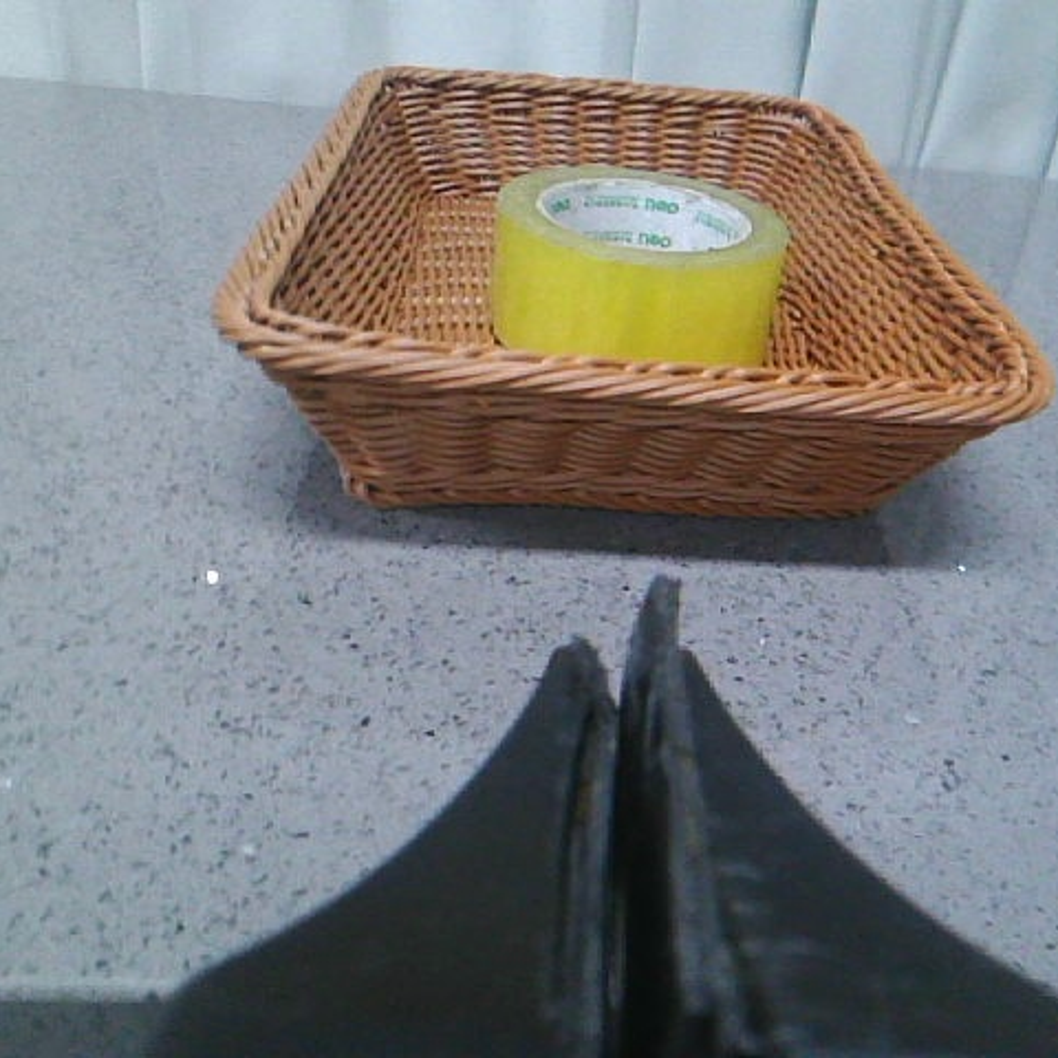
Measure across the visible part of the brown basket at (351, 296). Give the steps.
Actual span ≈ 24.4 cm
Edges: (224, 283), (999, 302)
Span in pixels = √((999 − 224)² + (302 − 283)²) = 775 px
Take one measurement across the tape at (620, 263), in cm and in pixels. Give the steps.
Actual span ≈ 10.5 cm
Edges: (493, 254), (782, 273)
Span in pixels = √((782 − 493)² + (273 − 254)²) = 290 px
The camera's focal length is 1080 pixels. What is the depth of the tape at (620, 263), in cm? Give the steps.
Depth = focal length × actual span / span in pixels = 1080 × 10.5 / 290 = 39.1 cm
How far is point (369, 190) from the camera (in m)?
0.465
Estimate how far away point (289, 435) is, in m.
0.367
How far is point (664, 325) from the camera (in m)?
0.373
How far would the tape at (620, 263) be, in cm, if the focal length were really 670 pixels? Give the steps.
Depth = focal length × actual span / span in pixels = 670 × 10.5 / 290 = 24.3 cm
